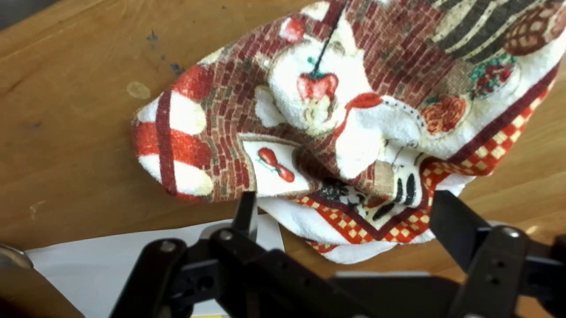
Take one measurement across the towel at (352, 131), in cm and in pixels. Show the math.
True size ≈ 25.4 cm
Opposite edges: (133, 131), (521, 131)
Size in pixels = 521 - 133 = 388 px
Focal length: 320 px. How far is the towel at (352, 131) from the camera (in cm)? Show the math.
Depth = focal length · true size / size in pixels = 320 · 25.4 / 388 = 20.9 cm
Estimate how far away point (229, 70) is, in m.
0.211
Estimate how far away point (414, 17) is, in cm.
20.7
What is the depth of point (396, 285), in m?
0.091
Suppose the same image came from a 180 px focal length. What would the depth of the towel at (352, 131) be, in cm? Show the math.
Depth = focal length · true size / size in pixels = 180 · 25.4 / 388 = 11.8 cm
